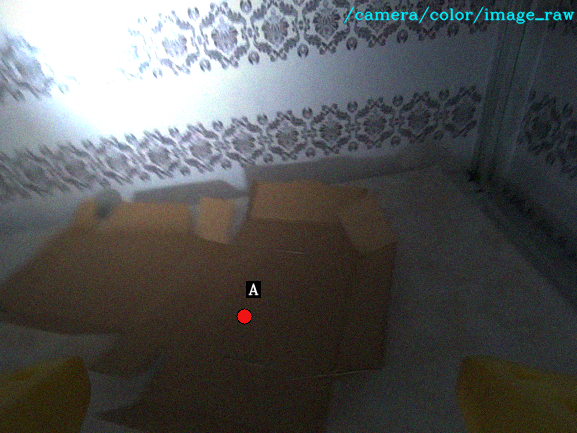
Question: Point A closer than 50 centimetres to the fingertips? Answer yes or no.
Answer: Yes.

